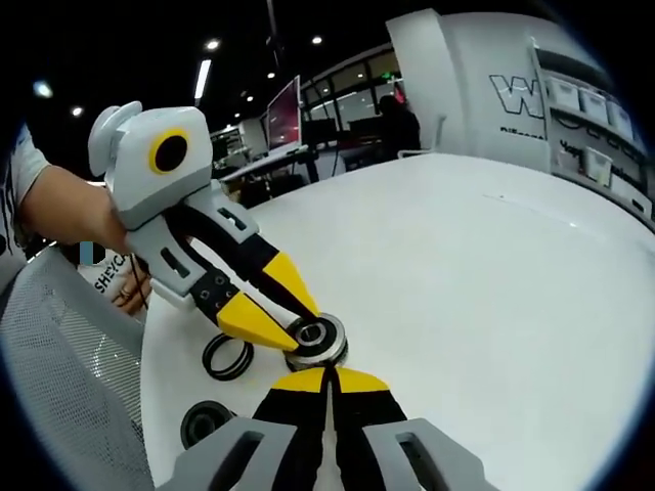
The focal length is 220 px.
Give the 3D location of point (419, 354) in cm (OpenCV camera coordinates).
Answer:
(5.6, 5.9, 12.0)

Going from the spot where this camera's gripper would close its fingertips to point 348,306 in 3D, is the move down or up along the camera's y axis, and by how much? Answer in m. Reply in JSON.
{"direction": "up", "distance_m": 0.025}

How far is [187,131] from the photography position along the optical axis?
8.2cm

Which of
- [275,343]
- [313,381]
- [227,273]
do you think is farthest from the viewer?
[227,273]

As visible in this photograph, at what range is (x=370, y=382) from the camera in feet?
0.275

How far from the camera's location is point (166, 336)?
174 millimetres

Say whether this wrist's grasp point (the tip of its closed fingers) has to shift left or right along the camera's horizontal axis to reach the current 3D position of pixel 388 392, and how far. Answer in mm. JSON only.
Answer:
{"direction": "right", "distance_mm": 20}

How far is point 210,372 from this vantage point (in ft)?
0.428

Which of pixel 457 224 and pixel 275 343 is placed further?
pixel 457 224

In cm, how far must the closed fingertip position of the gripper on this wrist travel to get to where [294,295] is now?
4.9

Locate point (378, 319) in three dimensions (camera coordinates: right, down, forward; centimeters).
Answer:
(3.5, 4.3, 15.2)

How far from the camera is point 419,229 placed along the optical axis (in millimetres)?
254

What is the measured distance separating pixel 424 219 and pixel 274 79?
14.595 ft

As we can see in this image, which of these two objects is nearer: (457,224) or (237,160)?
(457,224)

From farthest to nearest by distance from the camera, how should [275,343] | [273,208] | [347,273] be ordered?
[273,208] → [347,273] → [275,343]

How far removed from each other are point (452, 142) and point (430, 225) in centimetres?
218.1

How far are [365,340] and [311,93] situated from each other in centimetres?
461.0

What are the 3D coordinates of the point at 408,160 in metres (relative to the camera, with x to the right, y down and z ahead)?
(0.320, -0.410, 0.768)

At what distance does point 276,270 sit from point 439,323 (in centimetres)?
11.7

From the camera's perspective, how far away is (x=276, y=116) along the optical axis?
2.125 ft

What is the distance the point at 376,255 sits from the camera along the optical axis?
0.225 meters

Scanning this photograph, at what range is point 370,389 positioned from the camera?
0.255 ft

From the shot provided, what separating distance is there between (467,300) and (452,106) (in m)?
2.382

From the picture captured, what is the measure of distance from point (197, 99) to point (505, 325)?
4039mm

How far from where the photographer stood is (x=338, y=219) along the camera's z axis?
328 millimetres

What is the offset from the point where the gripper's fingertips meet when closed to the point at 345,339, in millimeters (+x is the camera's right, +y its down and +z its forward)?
(6, -14, 2)

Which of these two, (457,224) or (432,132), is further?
(432,132)
